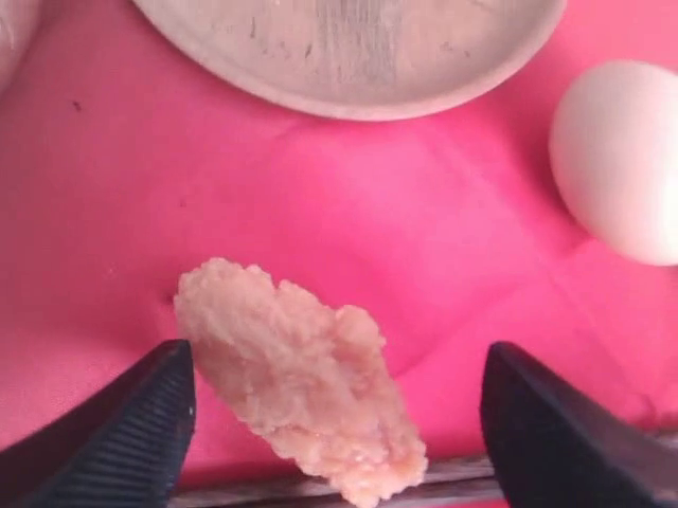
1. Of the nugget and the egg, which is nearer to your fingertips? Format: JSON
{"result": "nugget"}
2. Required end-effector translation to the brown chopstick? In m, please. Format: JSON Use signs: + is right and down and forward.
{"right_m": -0.025, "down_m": 0.031, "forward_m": -0.001}
